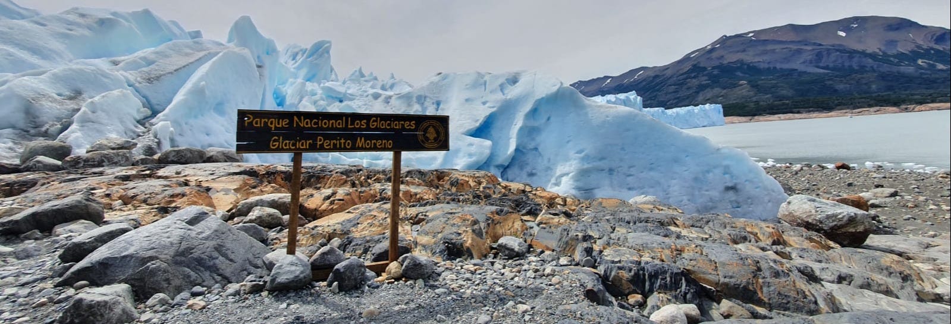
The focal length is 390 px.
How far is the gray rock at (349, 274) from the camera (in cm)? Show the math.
Endpoints: (327, 280), (367, 280)
True span: about 29.2 cm
Span in pixels = 367 - 327 = 40 px
Depth = focal length * true span / span in pixels = 390 * 29.2 / 40 = 284.7 cm
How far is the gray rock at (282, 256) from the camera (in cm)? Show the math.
Endpoints: (264, 265), (307, 256)
True span: about 34.0 cm
Span in pixels = sqrt((307 - 264)^2 + (265 - 256)^2) = 44 px
Depth = focal length * true span / span in pixels = 390 * 34.0 / 44 = 301.4 cm
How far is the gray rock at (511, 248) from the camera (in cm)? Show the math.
Endpoints: (494, 243), (528, 252)
True span: about 33.6 cm
Span in pixels = sqrt((528 - 494)^2 + (252 - 243)^2) = 35 px
Depth = focal length * true span / span in pixels = 390 * 33.6 / 35 = 374.4 cm
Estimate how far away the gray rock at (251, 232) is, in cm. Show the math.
Endpoints: (235, 225), (265, 241)
True span: about 35.4 cm
Span in pixels = sqrt((265 - 235)^2 + (241 - 225)^2) = 34 px
Depth = focal length * true span / span in pixels = 390 * 35.4 / 34 = 406.1 cm
